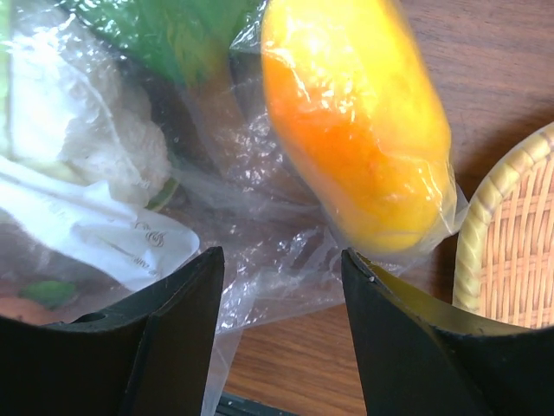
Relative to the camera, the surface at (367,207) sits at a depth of 4.8 inches.
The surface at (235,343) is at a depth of 8.7 inches.
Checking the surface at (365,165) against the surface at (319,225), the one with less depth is the surface at (365,165).
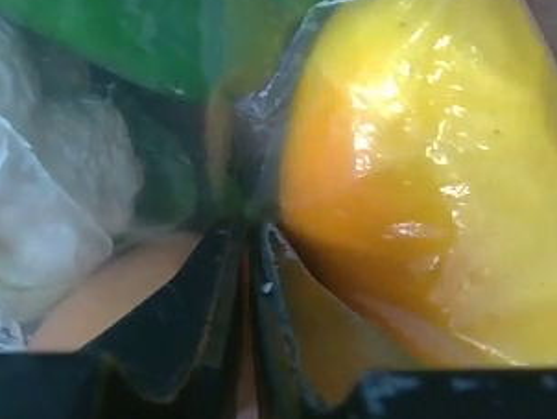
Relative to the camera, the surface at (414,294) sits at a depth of 4.9 inches.
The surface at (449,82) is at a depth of 4.7 inches.
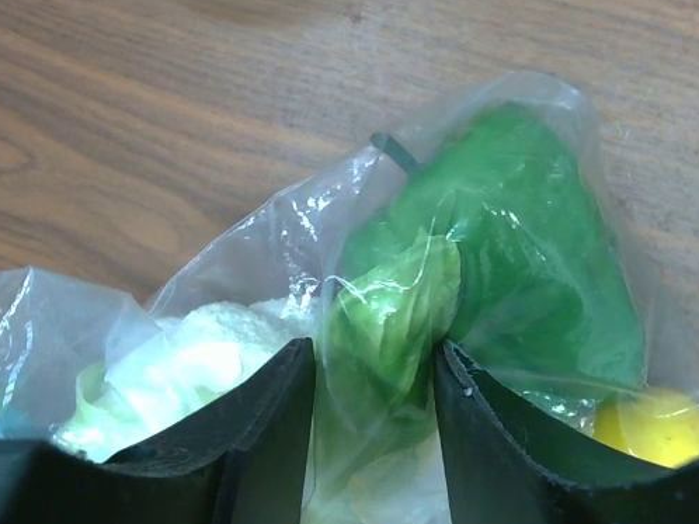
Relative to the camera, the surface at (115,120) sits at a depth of 9.4 inches.
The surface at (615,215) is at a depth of 7.1 inches.
